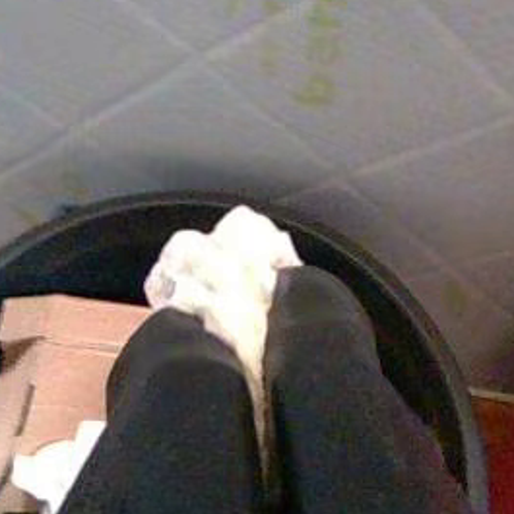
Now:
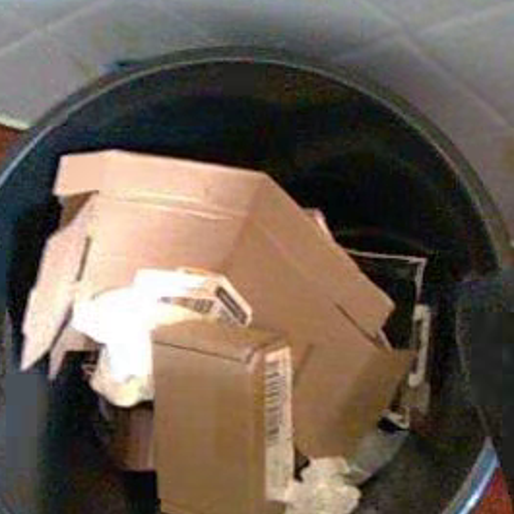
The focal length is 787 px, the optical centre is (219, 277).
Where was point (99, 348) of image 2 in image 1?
[40, 507]
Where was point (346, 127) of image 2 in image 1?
hidden
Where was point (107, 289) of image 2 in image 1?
[49, 443]
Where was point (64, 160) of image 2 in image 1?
[7, 303]
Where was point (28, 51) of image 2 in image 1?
out of view
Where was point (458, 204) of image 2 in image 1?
[403, 336]
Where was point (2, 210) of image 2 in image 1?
out of view
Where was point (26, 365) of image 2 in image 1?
out of view
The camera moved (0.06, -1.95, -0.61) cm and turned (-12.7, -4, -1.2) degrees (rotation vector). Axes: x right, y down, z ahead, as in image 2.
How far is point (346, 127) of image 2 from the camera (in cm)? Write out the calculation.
Match in image 1: hidden, so can't triangulate
Estimated depth ≈ 43.8 cm
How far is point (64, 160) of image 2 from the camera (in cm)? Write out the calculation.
Match in image 1: (7, 303)
Lens distortion: small
Without the rotation = (7, 303) rotated by (12.7, 4, 1.2) degrees = (63, 124)
Shift in y = 124 − 160 = -36 px
Pixels from centre = 124 − 277 = -153 px
Depth = (focal length × move down − pixels from centre × move ahead) ÷ shift = (787 × (-1.95) − (-153) × (-0.61)) ÷ (-36) = (-1534.65 − 93.33) ÷ (-36) = -1627.98 ÷ (-36) = 45.2 cm
